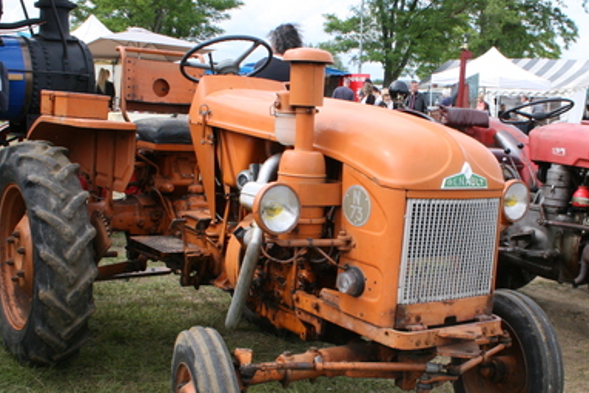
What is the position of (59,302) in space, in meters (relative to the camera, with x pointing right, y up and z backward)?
(-1.03, -0.47, -3.22)

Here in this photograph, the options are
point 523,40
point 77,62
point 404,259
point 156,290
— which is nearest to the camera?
point 404,259

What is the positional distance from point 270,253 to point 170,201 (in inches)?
55.9

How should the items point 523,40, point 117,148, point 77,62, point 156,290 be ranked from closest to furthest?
point 117,148, point 156,290, point 77,62, point 523,40

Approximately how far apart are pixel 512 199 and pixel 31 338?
7.43 ft

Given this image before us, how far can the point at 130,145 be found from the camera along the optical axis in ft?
12.8

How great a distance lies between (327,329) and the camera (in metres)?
2.86

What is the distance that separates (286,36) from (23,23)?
2.57 m

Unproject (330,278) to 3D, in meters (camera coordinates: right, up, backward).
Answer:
(0.14, -0.32, -2.83)

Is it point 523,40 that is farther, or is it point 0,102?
point 523,40

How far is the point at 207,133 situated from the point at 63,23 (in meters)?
3.73

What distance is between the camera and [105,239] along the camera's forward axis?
3.76 metres

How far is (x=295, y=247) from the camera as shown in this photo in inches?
103

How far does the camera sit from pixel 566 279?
4689mm

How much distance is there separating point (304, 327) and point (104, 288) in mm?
2714

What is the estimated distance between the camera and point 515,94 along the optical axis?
1977 cm

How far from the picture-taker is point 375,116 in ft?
9.02

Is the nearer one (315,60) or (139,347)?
(315,60)

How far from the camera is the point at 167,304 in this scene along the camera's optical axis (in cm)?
486

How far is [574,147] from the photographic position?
14.7 feet

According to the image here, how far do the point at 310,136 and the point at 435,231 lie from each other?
570mm

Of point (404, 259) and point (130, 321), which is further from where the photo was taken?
point (130, 321)

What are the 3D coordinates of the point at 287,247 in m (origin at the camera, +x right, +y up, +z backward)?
(-0.03, -0.20, -2.74)
